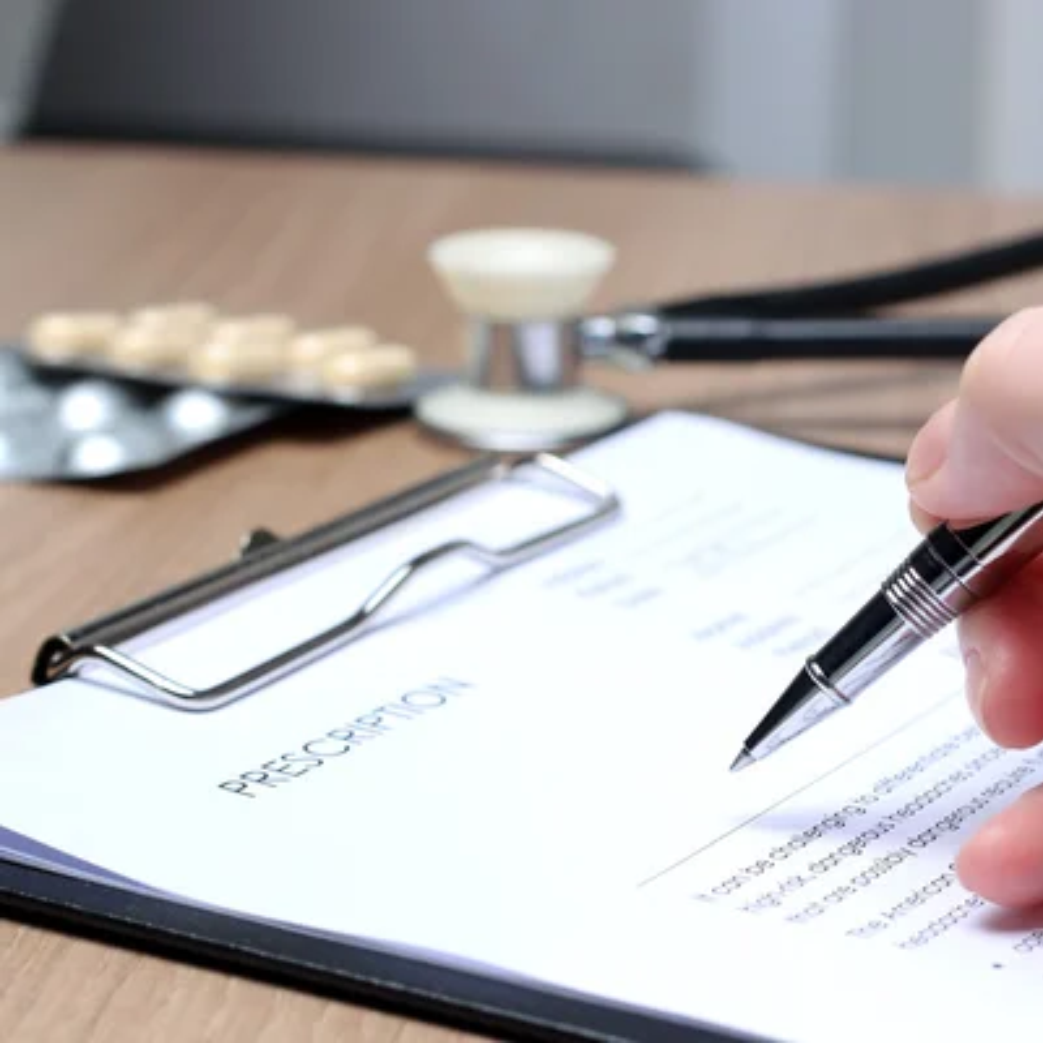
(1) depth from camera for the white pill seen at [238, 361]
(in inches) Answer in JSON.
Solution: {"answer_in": 23}
